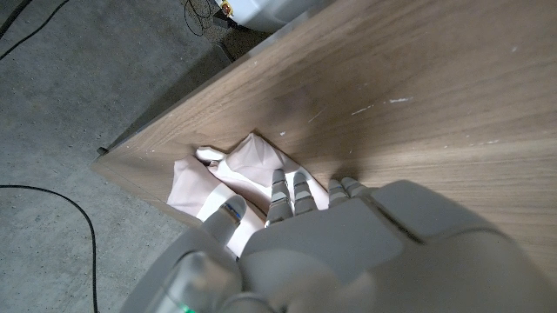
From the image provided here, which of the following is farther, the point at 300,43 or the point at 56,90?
the point at 56,90

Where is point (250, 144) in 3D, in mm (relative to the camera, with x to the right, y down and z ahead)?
(-24, -16, 191)

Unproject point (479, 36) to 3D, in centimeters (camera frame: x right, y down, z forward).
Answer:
(9.3, -5.2, 8.8)

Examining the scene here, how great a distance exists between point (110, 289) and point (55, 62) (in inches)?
32.16

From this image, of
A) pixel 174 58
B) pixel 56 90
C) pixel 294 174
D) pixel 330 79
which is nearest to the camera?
pixel 330 79

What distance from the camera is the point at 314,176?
0.684 feet

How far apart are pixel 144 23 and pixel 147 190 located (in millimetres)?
796

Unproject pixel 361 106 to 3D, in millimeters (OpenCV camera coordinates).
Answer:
(61, -35, 134)

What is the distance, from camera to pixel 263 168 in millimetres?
195

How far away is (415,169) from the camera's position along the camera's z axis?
0.159 metres

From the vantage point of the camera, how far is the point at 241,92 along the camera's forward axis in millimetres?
164

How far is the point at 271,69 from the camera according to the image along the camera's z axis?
0.137 meters

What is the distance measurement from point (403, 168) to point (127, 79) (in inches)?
43.50

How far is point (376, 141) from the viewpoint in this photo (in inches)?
5.97

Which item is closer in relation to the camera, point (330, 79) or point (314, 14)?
point (314, 14)

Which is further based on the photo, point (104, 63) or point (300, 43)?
point (104, 63)

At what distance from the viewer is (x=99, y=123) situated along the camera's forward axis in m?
0.790

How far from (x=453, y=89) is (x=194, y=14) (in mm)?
1385

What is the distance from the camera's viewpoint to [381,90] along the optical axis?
0.121 m

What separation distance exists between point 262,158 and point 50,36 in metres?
1.044

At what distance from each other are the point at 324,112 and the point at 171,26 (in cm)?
124.1

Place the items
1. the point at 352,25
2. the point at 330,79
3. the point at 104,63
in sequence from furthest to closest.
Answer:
the point at 104,63 > the point at 330,79 > the point at 352,25

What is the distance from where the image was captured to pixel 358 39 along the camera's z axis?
105mm
